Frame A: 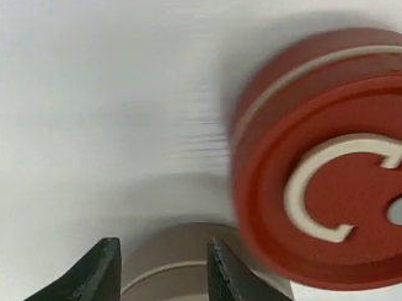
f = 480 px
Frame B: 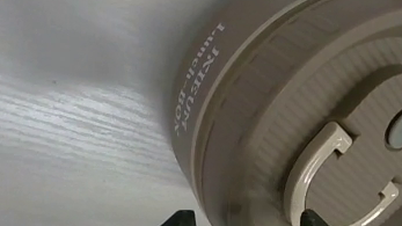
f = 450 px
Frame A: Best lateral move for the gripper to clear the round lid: left.
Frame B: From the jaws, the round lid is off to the right as seen in the photo.
